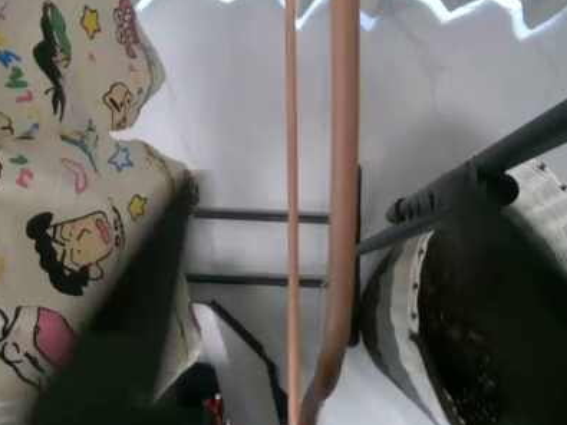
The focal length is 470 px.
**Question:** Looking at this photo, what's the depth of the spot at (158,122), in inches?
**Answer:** around 43.4 in

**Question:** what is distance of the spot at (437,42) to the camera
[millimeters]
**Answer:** around 1127 mm

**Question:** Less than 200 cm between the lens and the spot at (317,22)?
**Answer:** yes

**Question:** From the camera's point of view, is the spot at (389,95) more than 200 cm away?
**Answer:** no

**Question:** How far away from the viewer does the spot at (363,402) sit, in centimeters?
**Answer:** around 102.3 cm

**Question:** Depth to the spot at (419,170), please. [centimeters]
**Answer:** around 109.9 cm

